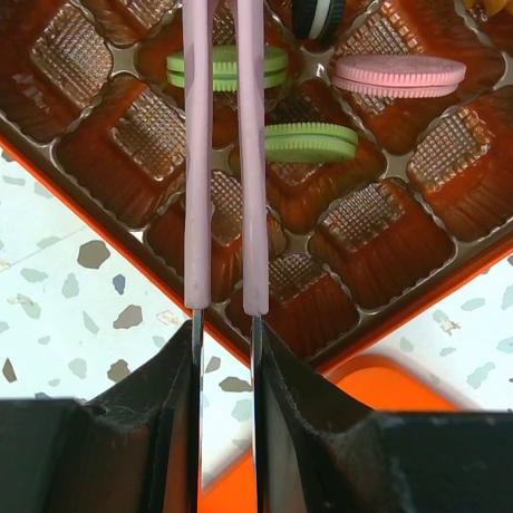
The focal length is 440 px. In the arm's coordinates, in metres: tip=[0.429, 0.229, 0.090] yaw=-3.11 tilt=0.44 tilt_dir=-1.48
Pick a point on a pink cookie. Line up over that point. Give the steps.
Pink cookie: at (406, 77)
Going straight down, the gripper lands at: (230, 282)
Error right in the image ≈ 0.056 m
Error up in the image ≈ 0.077 m
Image right, in the arm's axes = (cos(yaw), sin(yaw)) = (cos(-3.11), sin(-3.11)) = (-1.000, -0.032)
Image up, in the arm's axes = (-sin(yaw), cos(yaw)) = (0.032, -1.000)
Move = error right * image right + error up * image up = 0.056 * (-1.000, -0.032) + 0.077 * (0.032, -1.000) = (-0.054, -0.079) m
New position = tip + move = (0.429, 0.229) + (-0.054, -0.079) = (0.375, 0.150) m
Length of the move = sqrt((-0.054)^2 + (-0.079)^2) = 0.096 m
Lined up to begin with (within 0.02 m)? 0.096 >= 0.02, so no
